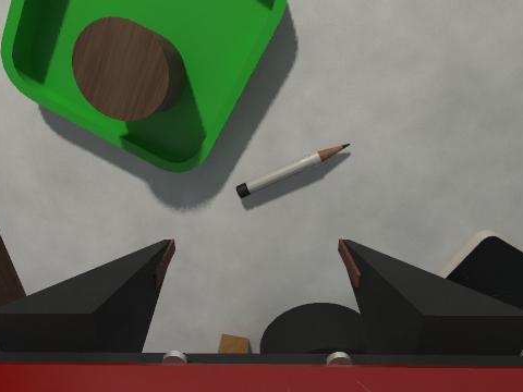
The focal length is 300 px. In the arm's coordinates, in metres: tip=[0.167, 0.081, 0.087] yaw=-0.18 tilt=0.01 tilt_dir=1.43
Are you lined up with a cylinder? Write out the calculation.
Cylinder: at (126, 68)
Where the gripper would land: (255, 174)
Offset right in the picture ≈ -0.068 m
Offset up in the picture ≈ 0.071 m
Picture right, in the arm's axes = (cos(yaw), sin(yaw)) = (cos(-0.18), sin(-0.18)) = (0.984, -0.179)
Picture up, in the arm's axes = (-sin(yaw), cos(yaw)) = (0.179, 0.984)
Move = offset right × picture right + offset up × picture up = -0.068 × (0.984, -0.179) + 0.071 × (0.179, 0.984) = (-0.054, 0.082) m
New position = tip + move = (0.167, 0.081) + (-0.054, 0.082) = (0.113, 0.163) m
Distance to move = √((-0.054)² + 0.082²) = 0.098 m
Lined up (within 0.02 m)? 0.098 ≥ 0.02, so no
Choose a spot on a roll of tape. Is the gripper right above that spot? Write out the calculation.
Roll of tape: at (316, 331)
Where the gripper would land: (255, 174)
Offset right in the picture ≈ 0.047 m
Offset up in the picture ≈ -0.119 m
Picture right, in the arm's axes = (cos(yaw), sin(yaw)) = (cos(-0.18), sin(-0.18)) = (0.984, -0.179)
Picture up, in the arm's axes = (-sin(yaw), cos(yaw)) = (0.179, 0.984)
Move = offset right × picture right + offset up × picture up = 0.047 × (0.984, -0.179) + (-0.119) × (0.179, 0.984) = (0.025, -0.126) m
New position = tip + move = (0.167, 0.081) + (0.025, -0.126) = (0.192, -0.045) m
Distance to move = √(0.025² + (-0.126)²) = 0.128 m
Lined up (within 0.02 m)? 0.128 ≥ 0.02, so no
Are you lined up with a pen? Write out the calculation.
Pen: at (287, 171)
Where the gripper would land: (255, 174)
Offset right in the picture ≈ 0.021 m
Offset up in the picture ≈ 0.005 m
Picture right, in the arm's axes = (cos(yaw), sin(yaw)) = (cos(-0.18), sin(-0.18)) = (0.984, -0.179)
Picture up, in the arm's axes = (-sin(yaw), cos(yaw)) = (0.179, 0.984)
Move = offset right × picture right + offset up × picture up = 0.021 × (0.984, -0.179) + 0.005 × (0.179, 0.984) = (0.022, 0.001) m
New position = tip + move = (0.167, 0.081) + (0.022, 0.001) = (0.189, 0.082) m
Distance to move = √(0.022² + 0.001²) = 0.022 m
Lined up (within 0.02 m)? 0.022 ≥ 0.02, so no
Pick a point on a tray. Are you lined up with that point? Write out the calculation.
Tray: at (200, 45)
Where the gripper would land: (255, 174)
Offset right in the picture ≈ -0.036 m
Offset up in the picture ≈ 0.086 m
Picture right, in the arm's axes = (cos(yaw), sin(yaw)) = (cos(-0.18), sin(-0.18)) = (0.984, -0.179)
Picture up, in the arm's axes = (-sin(yaw), cos(yaw)) = (0.179, 0.984)
Move = offset right × picture right + offset up × picture up = -0.036 × (0.984, -0.179) + 0.086 × (0.179, 0.984) = (-0.020, 0.091) m
New position = tip + move = (0.167, 0.081) + (-0.020, 0.091) = (0.147, 0.172) m
Distance to move = √((-0.020)² + 0.091²) = 0.093 m
Lined up (within 0.02 m)? 0.093 ≥ 0.02, so no
